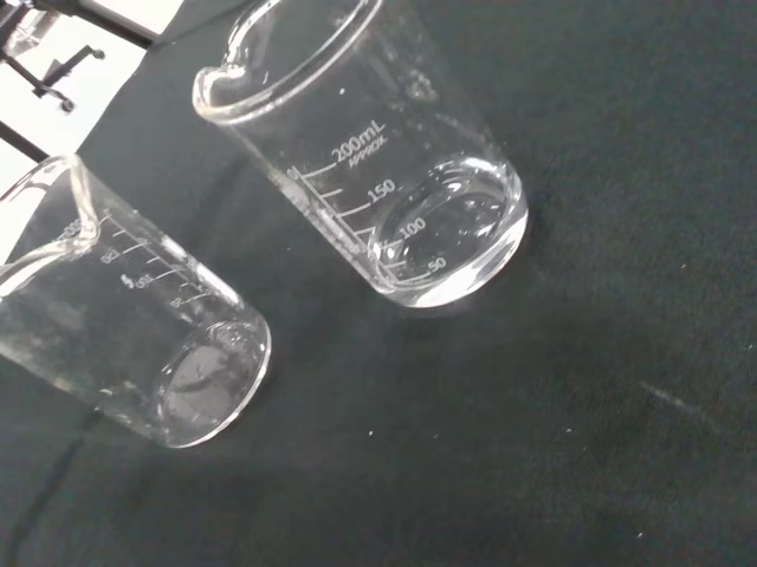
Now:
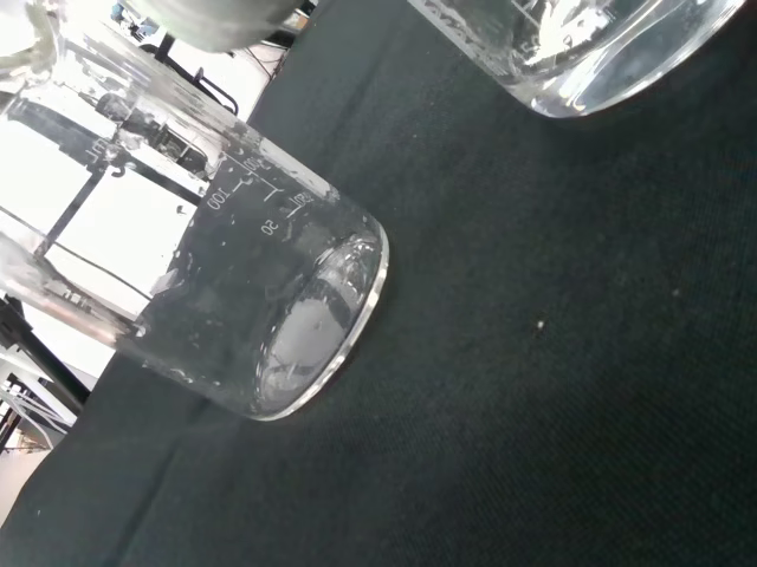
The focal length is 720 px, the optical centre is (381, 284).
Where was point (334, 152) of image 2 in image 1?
[211, 221]
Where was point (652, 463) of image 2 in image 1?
[420, 519]
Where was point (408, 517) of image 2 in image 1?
[292, 530]
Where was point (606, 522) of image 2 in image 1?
[397, 543]
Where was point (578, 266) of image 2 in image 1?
[395, 403]
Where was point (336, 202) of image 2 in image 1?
[241, 308]
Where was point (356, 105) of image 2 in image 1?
[231, 182]
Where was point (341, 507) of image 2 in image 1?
[244, 518]
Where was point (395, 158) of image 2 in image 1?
[272, 260]
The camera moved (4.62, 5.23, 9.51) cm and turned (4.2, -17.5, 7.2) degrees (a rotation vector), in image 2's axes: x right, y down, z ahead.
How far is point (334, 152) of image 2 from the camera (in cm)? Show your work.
Match in image 1: (211, 221)
Lens distortion: small
Without the rotation = (211, 221) rotated by (-4.2, 17.5, -7.2) degrees = (431, 283)
Parallax in y = 283 − 152 = 131 px
Pixels from centre = 283 − 284 = -1 px
Depth = (focal length × move down − pixels from centre × move ahead) / parallax = (720 × 5.23 − (-1) × 9.51) / 131 = (3765.6 − (-9.51)) / 131 = 3775.11 / 131 = 28.8 cm
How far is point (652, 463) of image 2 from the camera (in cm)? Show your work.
Match in image 1: (420, 519)
Lens distortion: small
Without the rotation = (420, 519) rotated by (-4.2, 17.5, -7.2) degrees = (693, 577)
Parallax in y = 577 − 463 = 114 px
Pixels from centre = 577 − 284 = 293 px
Depth = (focal length × move down − pixels from centre × move ahead) / parallax = (720 × 5.23 − 293 × 9.51) / 114 = (3765.6 − 2786.43) / 114 = 979.17 / 114 = 8.6 cm
